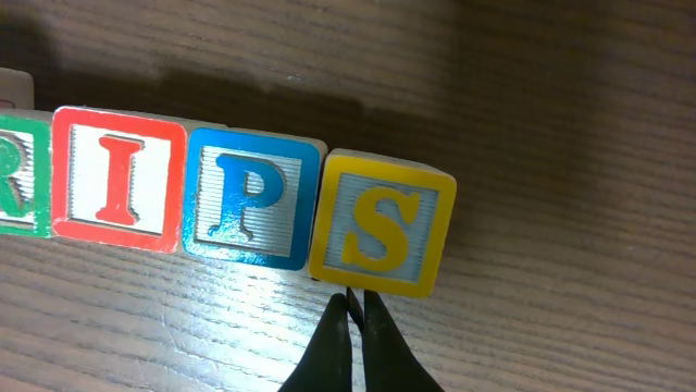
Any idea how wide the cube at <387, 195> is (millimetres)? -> 29
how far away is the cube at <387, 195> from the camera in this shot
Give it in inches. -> 3.1
